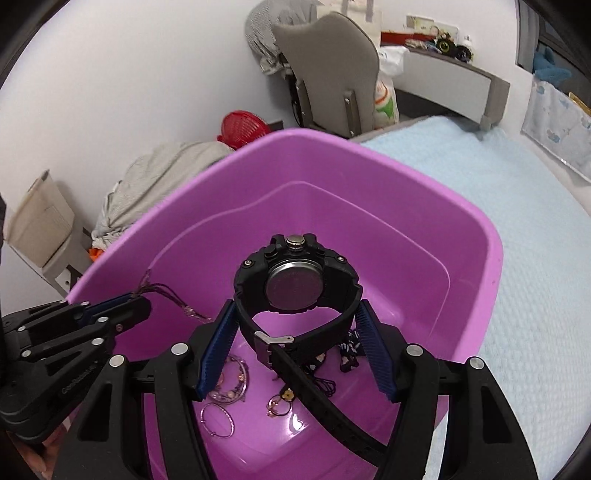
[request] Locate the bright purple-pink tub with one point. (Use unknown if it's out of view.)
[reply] <477, 266>
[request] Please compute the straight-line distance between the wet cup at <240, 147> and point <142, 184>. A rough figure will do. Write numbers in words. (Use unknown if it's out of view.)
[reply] unknown
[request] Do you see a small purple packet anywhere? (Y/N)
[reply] N.
